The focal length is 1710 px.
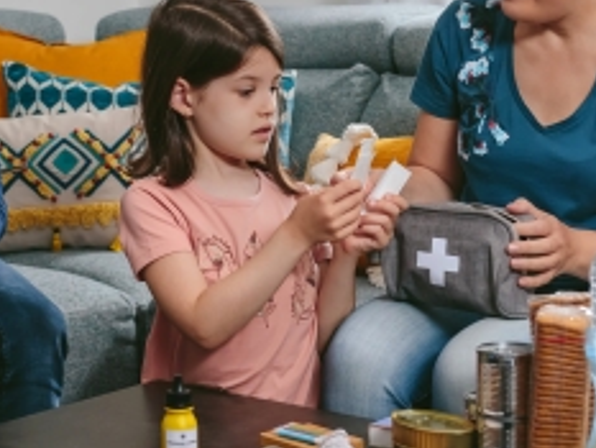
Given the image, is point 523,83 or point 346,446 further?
point 523,83

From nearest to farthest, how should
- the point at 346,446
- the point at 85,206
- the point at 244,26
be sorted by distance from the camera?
the point at 346,446, the point at 244,26, the point at 85,206

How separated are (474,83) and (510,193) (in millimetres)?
160

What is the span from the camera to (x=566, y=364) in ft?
5.23

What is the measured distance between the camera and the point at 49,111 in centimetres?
309

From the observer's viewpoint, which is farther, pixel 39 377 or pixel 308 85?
pixel 308 85

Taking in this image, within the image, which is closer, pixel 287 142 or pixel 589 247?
pixel 589 247

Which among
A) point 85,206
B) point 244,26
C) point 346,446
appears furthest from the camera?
point 85,206

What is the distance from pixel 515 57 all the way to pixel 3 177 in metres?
1.02

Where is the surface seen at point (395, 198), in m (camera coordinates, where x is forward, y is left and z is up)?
(2.15, -0.12, 0.03)

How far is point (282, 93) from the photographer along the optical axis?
3101 mm

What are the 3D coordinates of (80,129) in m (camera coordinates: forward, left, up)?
(3.01, 0.38, 0.17)

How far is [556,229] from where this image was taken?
2189 mm

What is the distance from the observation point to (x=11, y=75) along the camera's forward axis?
3.12 meters

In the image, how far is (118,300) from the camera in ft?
8.75

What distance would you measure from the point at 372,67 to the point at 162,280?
48.9 inches

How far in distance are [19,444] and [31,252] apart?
1.25 meters

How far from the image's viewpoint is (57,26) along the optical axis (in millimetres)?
3627

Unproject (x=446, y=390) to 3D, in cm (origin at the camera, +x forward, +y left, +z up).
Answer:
(222, -19, -22)

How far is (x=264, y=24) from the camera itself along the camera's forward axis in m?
2.17

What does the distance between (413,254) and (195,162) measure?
12.3 inches

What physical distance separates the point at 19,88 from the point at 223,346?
42.5 inches

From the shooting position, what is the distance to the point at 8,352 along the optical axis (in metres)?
2.42
